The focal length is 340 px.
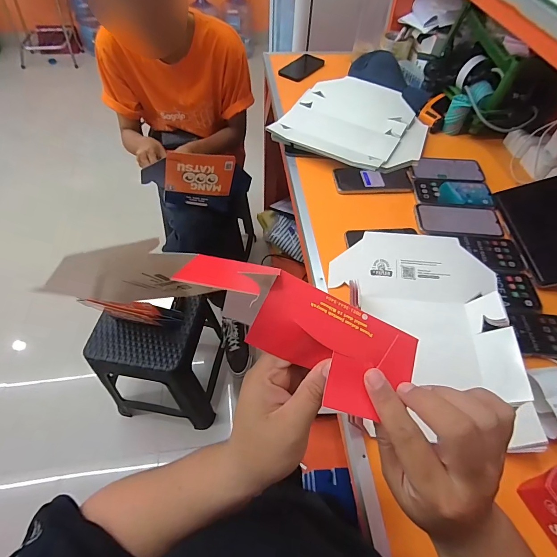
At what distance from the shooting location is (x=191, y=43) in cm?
90.3

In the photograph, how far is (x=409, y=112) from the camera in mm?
884

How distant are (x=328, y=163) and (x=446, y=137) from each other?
34.9 centimetres

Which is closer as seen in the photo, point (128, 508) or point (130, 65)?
point (128, 508)

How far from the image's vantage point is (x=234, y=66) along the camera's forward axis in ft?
3.09

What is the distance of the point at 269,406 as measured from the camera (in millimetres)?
222

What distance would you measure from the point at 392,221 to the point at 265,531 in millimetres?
598

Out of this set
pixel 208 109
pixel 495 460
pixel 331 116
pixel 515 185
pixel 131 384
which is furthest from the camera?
pixel 131 384

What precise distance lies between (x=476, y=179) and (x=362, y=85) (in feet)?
1.37

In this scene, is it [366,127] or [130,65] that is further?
[130,65]

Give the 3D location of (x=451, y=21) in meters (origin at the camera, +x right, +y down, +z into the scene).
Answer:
(0.474, -0.705, 0.927)

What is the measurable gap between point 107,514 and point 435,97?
111.7 centimetres

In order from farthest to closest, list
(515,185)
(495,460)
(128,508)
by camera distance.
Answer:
(515,185), (128,508), (495,460)

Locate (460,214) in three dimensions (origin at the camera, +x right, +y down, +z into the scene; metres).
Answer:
(0.386, -0.136, 0.715)

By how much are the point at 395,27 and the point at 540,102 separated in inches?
20.30

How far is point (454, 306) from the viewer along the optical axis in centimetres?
58.1

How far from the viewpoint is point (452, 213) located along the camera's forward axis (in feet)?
2.35

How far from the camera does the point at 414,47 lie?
3.443 ft

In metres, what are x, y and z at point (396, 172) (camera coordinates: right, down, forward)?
(0.274, -0.246, 0.785)

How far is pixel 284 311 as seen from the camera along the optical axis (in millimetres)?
230

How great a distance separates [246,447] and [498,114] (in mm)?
975

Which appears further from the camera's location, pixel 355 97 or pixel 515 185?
pixel 355 97

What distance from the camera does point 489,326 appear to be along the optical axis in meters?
0.53
